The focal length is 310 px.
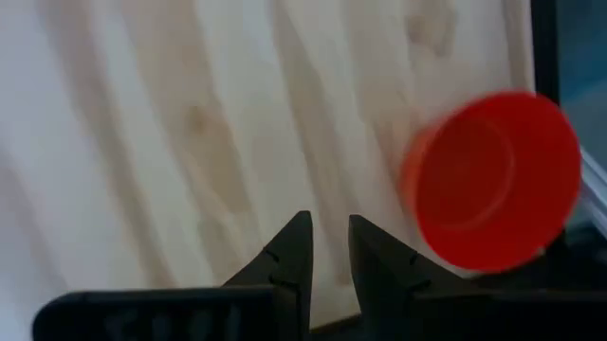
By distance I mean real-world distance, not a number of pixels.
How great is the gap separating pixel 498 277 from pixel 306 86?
0.23 metres

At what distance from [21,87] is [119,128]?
5.7 centimetres

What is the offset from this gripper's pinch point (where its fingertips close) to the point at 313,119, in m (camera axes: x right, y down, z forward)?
(-0.005, -0.057, 0.109)

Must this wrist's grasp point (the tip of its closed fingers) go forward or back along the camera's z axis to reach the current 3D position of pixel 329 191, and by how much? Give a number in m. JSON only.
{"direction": "forward", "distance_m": 0.122}

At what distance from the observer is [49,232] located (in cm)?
20.2

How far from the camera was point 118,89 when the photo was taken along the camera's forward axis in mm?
192

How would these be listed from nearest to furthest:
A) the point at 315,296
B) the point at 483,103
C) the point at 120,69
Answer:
the point at 120,69
the point at 483,103
the point at 315,296

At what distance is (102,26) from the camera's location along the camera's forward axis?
18.4 cm

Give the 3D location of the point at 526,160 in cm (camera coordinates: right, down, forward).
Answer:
(16.6, -1.0, 22.9)

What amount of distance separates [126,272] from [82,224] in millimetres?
45

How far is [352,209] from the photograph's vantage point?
0.780 ft

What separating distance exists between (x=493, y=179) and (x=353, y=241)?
0.664 ft

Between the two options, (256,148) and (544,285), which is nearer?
(256,148)

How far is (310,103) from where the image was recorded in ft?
0.71

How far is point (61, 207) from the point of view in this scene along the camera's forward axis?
0.657 ft

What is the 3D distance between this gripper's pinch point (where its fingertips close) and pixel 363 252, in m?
0.03

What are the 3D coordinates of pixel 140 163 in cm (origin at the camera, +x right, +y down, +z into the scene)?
(-11.0, -0.7, 20.4)

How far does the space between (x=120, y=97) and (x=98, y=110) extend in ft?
0.05

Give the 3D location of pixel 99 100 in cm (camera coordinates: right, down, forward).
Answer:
(-13.0, -4.6, 19.2)

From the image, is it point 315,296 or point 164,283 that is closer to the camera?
point 164,283

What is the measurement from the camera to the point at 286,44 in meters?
0.20

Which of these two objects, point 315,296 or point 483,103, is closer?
point 483,103

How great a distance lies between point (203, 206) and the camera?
0.22 metres

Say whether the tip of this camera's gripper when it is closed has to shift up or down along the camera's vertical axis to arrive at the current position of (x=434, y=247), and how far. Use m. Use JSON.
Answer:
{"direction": "down", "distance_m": 0.033}

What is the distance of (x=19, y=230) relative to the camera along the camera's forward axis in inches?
7.82

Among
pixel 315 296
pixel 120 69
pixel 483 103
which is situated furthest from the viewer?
pixel 315 296

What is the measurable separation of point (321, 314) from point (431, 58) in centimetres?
21.8
